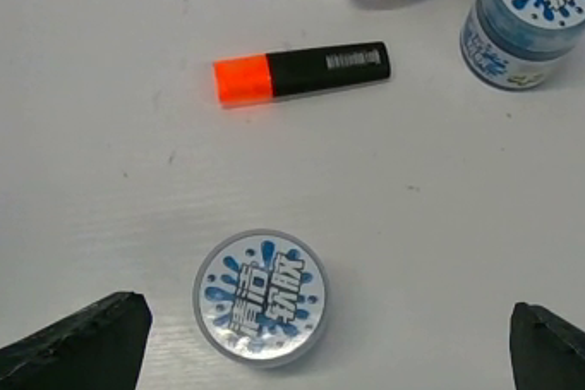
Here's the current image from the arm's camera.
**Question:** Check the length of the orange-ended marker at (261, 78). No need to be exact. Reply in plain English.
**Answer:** Roughly 10 cm.

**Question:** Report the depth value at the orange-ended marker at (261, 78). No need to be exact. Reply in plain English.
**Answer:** Looks like 39 cm.

